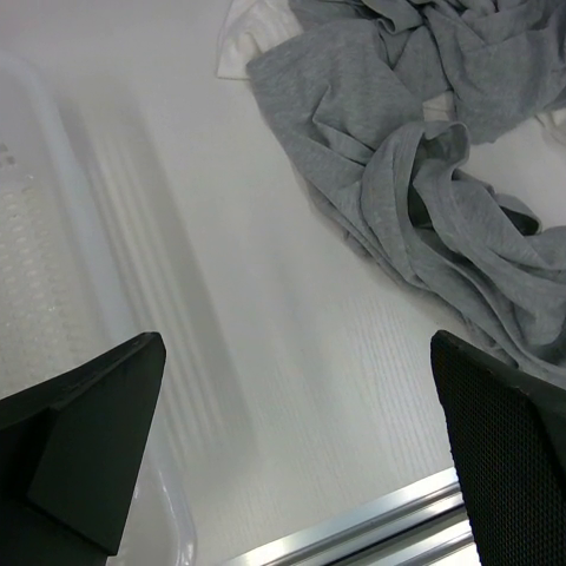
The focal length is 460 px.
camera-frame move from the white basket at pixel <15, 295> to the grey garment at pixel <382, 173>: 28.2 cm right, 9.5 cm up and 1.0 cm forward
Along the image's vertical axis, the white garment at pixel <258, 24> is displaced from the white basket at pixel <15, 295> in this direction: up.
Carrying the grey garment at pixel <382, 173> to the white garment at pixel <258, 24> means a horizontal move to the left in the frame.
